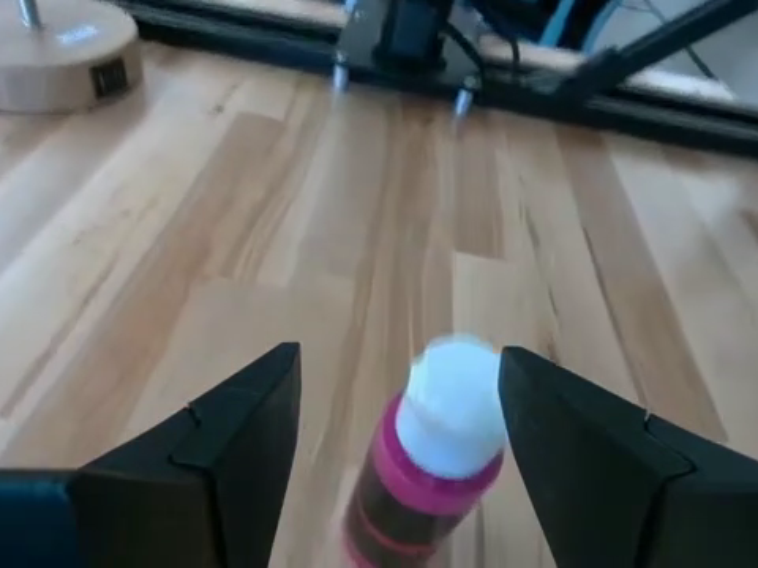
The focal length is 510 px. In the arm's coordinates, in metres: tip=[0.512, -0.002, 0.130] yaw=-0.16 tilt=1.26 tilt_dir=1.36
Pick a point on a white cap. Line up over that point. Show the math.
White cap: at (450, 420)
Going straight down, the gripper lands at: (376, 470)
Error right in the picture ≈ 0.013 m
Error up in the picture ≈ -0.002 m
Picture right, in the arm's axes = (cos(yaw), sin(yaw)) = (cos(-0.16), sin(-0.16)) = (0.987, -0.159)
Picture up, in the arm's axes = (-sin(yaw), cos(yaw)) = (0.159, 0.987)
Move = error right · picture right + error up · picture up = 0.013 · (0.987, -0.159) + (-0.002) · (0.159, 0.987) = (0.013, -0.004) m
Goal = tip + move = (0.512, -0.002) + (0.013, -0.004) = (0.525, -0.006) m
Length of the move = √(0.013² + (-0.004)²) = 0.014 m
Lined up already (within 0.02 m)? 0.014 < 0.02, so yes
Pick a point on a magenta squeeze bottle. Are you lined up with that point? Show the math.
Magenta squeeze bottle: at (436, 452)
Going straight down, the gripper lands at: (376, 470)
Error right in the picture ≈ 0.013 m
Error up in the picture ≈ -0.003 m
Picture right, in the arm's axes = (cos(yaw), sin(yaw)) = (cos(-0.16), sin(-0.16)) = (0.987, -0.159)
Picture up, in the arm's axes = (-sin(yaw), cos(yaw)) = (0.159, 0.987)
Move = error right · picture right + error up · picture up = 0.013 · (0.987, -0.159) + (-0.003) · (0.159, 0.987) = (0.012, -0.005) m
Goal = tip + move = (0.512, -0.002) + (0.012, -0.005) = (0.524, -0.007) m
Length of the move = √(0.012² + (-0.005)²) = 0.013 m
Lined up (within 0.02 m)? 0.013 < 0.02, so yes
